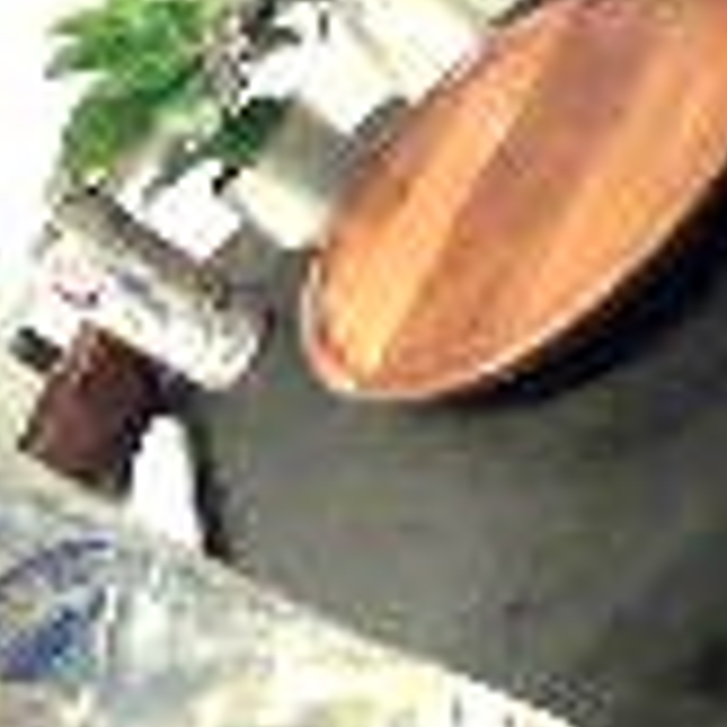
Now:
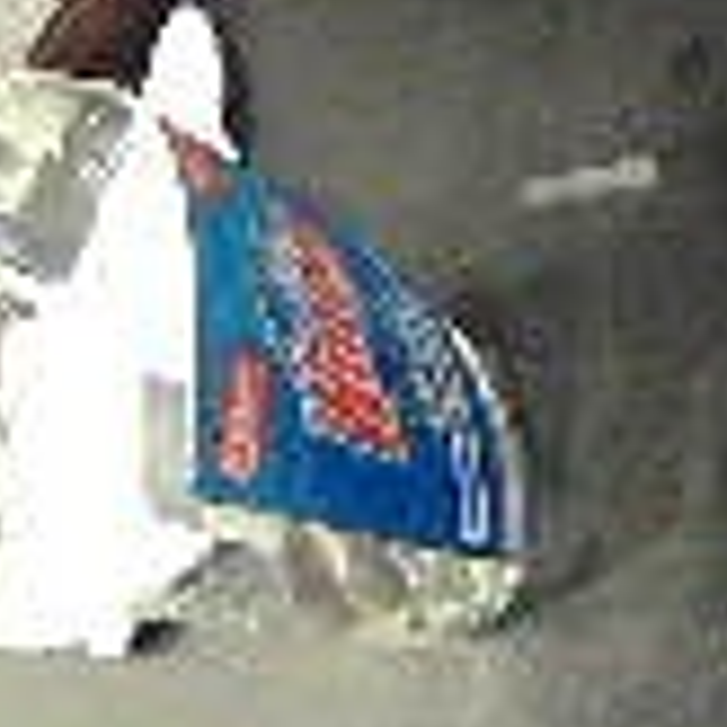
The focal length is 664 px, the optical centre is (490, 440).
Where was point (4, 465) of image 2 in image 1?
moved
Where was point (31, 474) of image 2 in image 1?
moved
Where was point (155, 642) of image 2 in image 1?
out of view
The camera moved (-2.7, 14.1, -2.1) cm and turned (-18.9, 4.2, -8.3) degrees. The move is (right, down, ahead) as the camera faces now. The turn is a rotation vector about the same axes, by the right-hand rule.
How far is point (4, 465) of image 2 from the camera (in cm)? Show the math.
In image 1: it moved, so can't triangulate
Depth by eye ≈ 8.4 cm
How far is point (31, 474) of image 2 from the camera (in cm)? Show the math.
In image 1: it moved, so can't triangulate
Depth by eye ≈ 8.3 cm
